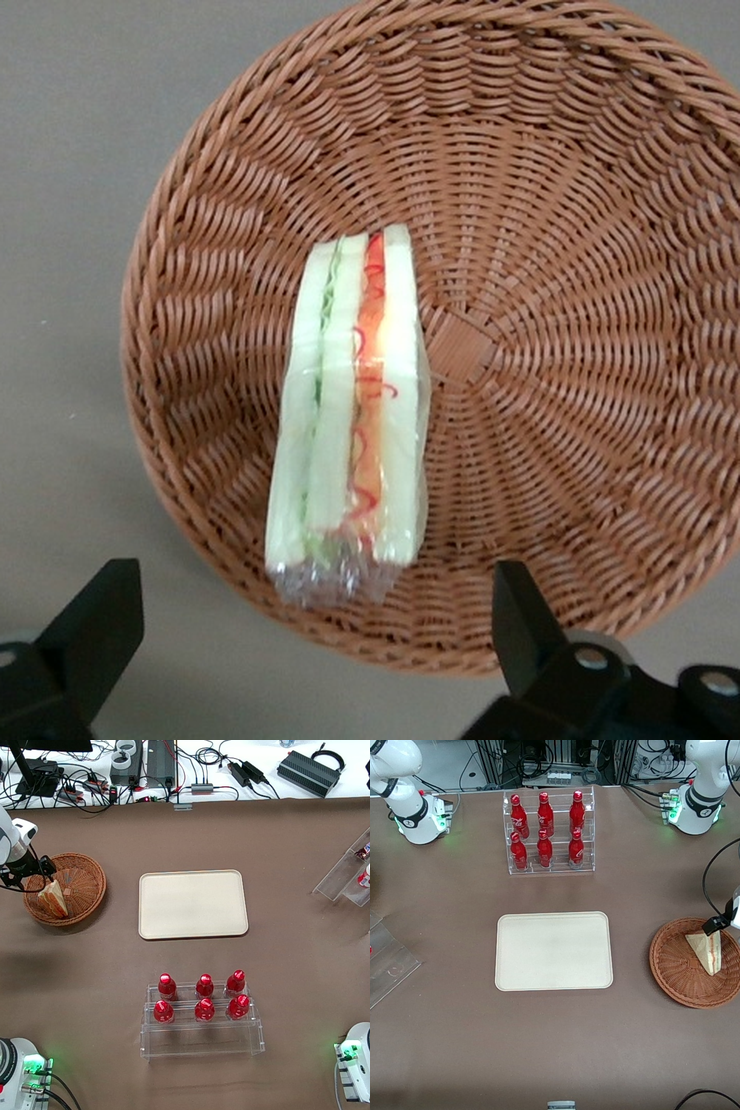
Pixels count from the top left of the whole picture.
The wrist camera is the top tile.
**Question:** Is the point at (240, 85) nearer the camera than the point at (583, 309), or is it the reverse?
1: the point at (583, 309)
2: the point at (240, 85)
**Answer:** 2

**Question:** What is the true 3D distance from the basket at pixel (611, 308) to the point at (515, 389)?
1: 1.2 inches
2: 2.3 inches
**Answer:** 2

**Question:** Tell me the distance from the viewpoint to the point at (668, 296).
1: 5.9 inches
2: 11.3 inches
**Answer:** 2

**Question:** Give me the direct distance from the point at (668, 296) to the point at (643, 607).
1: 5.7 inches
2: 2.7 inches
3: 12.0 inches
4: 1.3 inches
**Answer:** 1

**Question:** From the camera, how far is the basket at pixel (611, 308)?
1: 6.7 inches
2: 11.1 inches
**Answer:** 2

**Question:** Estimate the true distance between the point at (611, 366) and the point at (525, 89).
1: 5.2 inches
2: 2.4 inches
**Answer:** 1

**Question:** Compute the depth of the point at (525, 89) in camera coordinates.
1: 10.3 inches
2: 3.4 inches
3: 5.9 inches
**Answer:** 1

